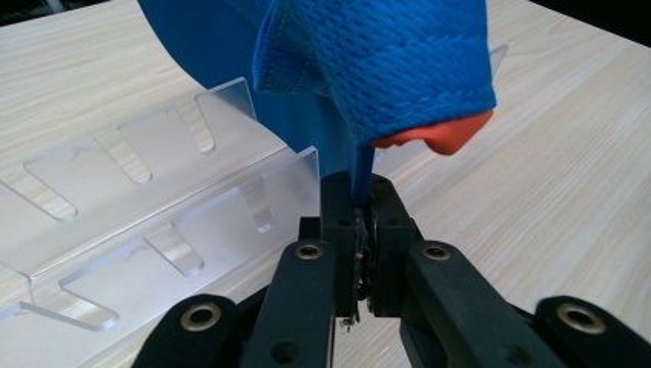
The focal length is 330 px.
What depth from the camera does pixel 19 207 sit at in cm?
15.0

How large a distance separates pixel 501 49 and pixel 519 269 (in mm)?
134

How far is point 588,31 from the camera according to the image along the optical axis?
14.55 inches

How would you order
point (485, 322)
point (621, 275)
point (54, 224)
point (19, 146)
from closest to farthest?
point (485, 322), point (54, 224), point (621, 275), point (19, 146)

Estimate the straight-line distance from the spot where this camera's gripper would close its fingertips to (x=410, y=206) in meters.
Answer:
0.111

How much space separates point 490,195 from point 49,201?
0.935 feet

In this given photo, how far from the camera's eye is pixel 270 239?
0.595ft

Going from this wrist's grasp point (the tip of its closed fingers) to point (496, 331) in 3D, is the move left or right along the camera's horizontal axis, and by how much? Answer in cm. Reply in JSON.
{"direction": "right", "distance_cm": 1.7}

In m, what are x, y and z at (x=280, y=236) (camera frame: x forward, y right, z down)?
(0.187, -0.025, 0.029)

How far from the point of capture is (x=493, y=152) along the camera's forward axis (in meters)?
0.247

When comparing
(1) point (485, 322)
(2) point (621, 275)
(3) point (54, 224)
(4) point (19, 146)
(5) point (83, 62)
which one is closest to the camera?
(1) point (485, 322)

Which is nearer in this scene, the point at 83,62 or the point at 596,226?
the point at 596,226

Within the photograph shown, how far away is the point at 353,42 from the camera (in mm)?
63

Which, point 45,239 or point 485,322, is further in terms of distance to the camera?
point 45,239

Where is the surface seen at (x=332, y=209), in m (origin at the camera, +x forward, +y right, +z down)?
(0.089, 0.002, 0.007)

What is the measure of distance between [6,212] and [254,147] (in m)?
0.127

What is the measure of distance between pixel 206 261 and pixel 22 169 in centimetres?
17.2

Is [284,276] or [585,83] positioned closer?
[284,276]

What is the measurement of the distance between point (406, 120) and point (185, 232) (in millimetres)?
101

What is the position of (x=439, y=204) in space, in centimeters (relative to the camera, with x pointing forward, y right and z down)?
(21.6, 7.4, 1.3)

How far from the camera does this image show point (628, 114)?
11.01 inches

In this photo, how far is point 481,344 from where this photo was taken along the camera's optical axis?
50 mm

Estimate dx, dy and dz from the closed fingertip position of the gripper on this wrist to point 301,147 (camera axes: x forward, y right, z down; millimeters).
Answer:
(68, -23, -27)

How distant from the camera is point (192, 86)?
286 mm

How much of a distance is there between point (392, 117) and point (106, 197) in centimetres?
17.0

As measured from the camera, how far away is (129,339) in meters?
0.159

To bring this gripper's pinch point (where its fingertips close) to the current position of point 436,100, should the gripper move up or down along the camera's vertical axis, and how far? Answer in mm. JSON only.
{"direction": "up", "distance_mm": 23}
